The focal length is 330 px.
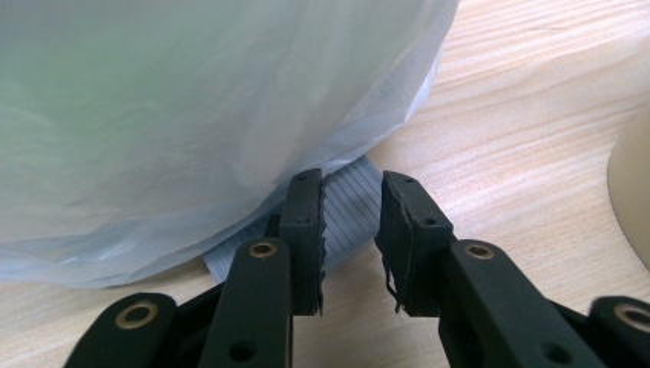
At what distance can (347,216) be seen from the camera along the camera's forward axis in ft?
0.379

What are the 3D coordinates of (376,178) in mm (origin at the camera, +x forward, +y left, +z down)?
(127, -19, -2)

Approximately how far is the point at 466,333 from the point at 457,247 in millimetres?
16

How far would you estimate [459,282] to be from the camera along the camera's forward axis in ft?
0.199

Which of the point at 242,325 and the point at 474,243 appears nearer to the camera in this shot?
the point at 242,325

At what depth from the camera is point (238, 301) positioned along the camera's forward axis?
5.3 centimetres

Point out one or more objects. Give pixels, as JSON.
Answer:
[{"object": "ribbed grey pedal", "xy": [348, 203]}, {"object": "pale bag", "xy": [192, 100]}]

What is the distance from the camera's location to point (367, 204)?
0.119m

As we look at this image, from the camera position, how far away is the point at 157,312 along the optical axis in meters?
0.052

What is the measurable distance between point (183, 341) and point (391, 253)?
52mm

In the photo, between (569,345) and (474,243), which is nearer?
(569,345)

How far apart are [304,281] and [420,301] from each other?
0.027 m

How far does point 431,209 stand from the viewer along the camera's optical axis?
3.05 inches

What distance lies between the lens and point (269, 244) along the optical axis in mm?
68

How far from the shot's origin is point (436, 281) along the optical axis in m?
0.074

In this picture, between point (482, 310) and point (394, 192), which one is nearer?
point (482, 310)

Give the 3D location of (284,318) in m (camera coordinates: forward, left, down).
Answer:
(0.049, 0.006, 0.020)
